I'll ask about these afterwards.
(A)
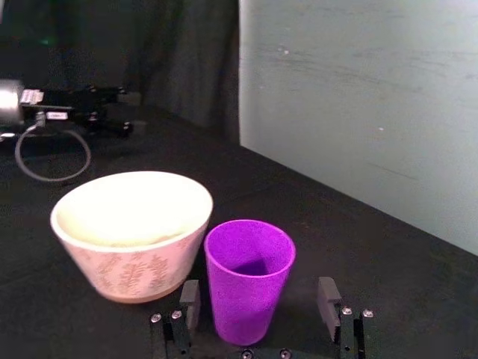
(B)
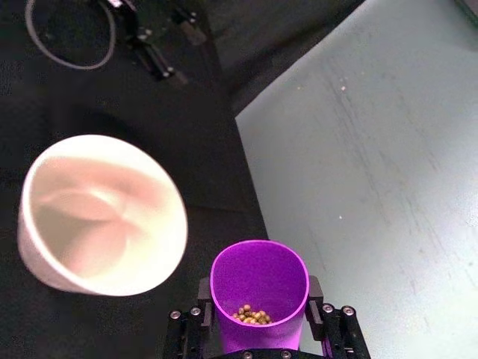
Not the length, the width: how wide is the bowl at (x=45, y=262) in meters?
Somewhere near 0.132 metres.

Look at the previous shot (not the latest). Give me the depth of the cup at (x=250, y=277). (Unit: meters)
Looks like 0.180 metres.

